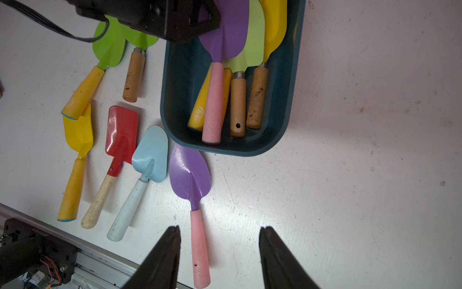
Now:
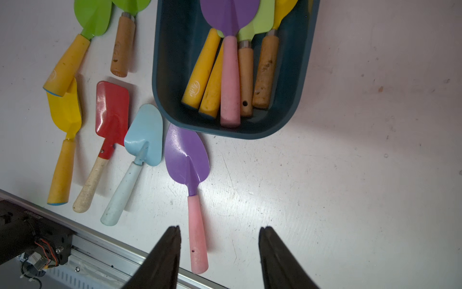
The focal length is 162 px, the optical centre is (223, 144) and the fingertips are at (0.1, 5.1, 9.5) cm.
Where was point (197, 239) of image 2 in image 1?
[199, 253]
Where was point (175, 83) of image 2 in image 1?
[180, 108]
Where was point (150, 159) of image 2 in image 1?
[155, 176]
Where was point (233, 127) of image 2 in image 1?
[231, 145]
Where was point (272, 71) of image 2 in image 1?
[263, 97]
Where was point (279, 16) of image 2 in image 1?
[268, 52]
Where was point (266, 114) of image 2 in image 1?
[261, 133]
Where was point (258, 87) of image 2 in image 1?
[251, 110]
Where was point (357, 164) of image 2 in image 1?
[346, 177]
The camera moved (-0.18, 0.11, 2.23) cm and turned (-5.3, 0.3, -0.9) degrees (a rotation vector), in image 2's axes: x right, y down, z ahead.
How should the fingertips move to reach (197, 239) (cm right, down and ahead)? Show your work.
Same point in image 1: (199, 253)
Lens distortion: small
With the camera's turn undone = (199, 253) rotated by (5.3, -0.3, 0.9) degrees = (198, 232)
Shift in y = 232 - 239 = -7 px, too small to triangulate
Depth ~ 23.7 cm
Right of the camera ~ -3.8 cm
Down from the camera ~ 13.0 cm
From the fingertips = (right, down, depth) - fingertips = (-3.8, 13.0, 23.7) - (0.1, 5.1, 9.5) = (-3.9, 7.9, 14.2) cm
Between the fingers? no
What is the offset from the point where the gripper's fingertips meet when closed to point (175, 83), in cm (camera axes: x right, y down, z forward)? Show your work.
Same point in image 1: (180, 108)
Lens distortion: small
With the camera's turn undone = (180, 108) rotated by (5.3, -0.3, 0.9) degrees = (179, 91)
Shift in y = 91 - 83 = 8 px, too small to triangulate
Depth ~ 22.8 cm
Right of the camera ~ -6.8 cm
Down from the camera ~ -8.0 cm
From the fingertips = (right, down, depth) - fingertips = (-6.8, -8.0, 22.8) - (0.1, 5.1, 9.5) = (-6.9, -13.1, 13.3) cm
Between the fingers? no
